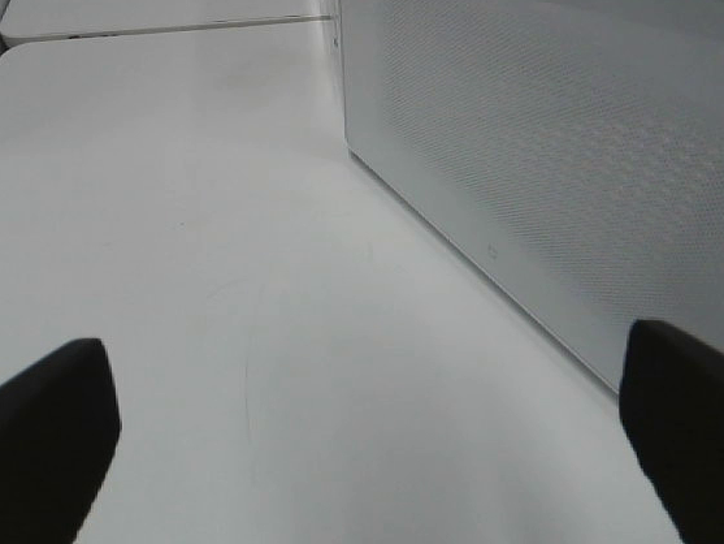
> Compare the depth of the point at (706, 37) and the point at (464, 130); which is closer to the camera? Format: JSON
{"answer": "point at (706, 37)"}
> Figure out the depth difference between the point at (116, 240) and the closer point at (590, 109)
I need it in cm. Format: JSON
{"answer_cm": 19.4}
> Calculate the distance from the point at (590, 109) to the point at (267, 203). I need it in cm. Format: JSON
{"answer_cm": 28.3}
> Identify whichever of the point at (311, 367) and the point at (267, 203) lies farther from the camera. Format: JSON
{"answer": "point at (267, 203)"}
> Find the distance between the point at (112, 184) and the camera. I need it in cm. Format: JSON
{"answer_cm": 53.5}
> Let me check the distance from the point at (116, 240) to the point at (464, 130). I need it in cm. Format: JSON
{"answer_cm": 27.8}
